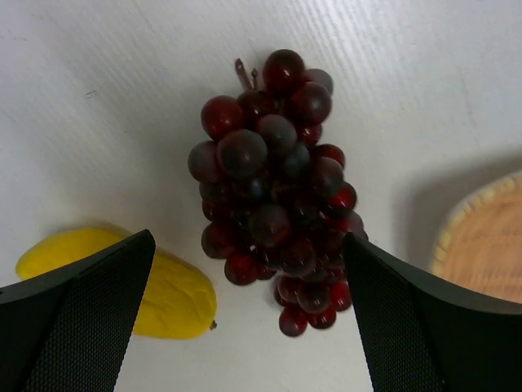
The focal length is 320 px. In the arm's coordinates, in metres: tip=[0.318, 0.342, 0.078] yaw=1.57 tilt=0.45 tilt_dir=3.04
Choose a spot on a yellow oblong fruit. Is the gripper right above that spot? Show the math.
Yellow oblong fruit: at (178, 302)
Going straight down, the gripper lands at: (247, 235)
Offset right in the image ≈ -0.046 m
Offset up in the image ≈ -0.069 m
Image right, in the arm's axes = (cos(yaw), sin(yaw)) = (cos(1.57), sin(1.57)) = (0.001, 1.000)
Image up, in the arm's axes = (-sin(yaw), cos(yaw)) = (-1.000, 0.001)
Move = offset right × image right + offset up × image up = -0.046 × (0.001, 1.000) + (-0.069) × (-1.000, 0.001) = (0.069, -0.046) m
Target = tip + move = (0.318, 0.342) + (0.069, -0.046) = (0.387, 0.296) m
Distance to move = √(0.069² + (-0.046)²) = 0.083 m
Lined up (within 0.02 m)? 0.083 ≥ 0.02, so no
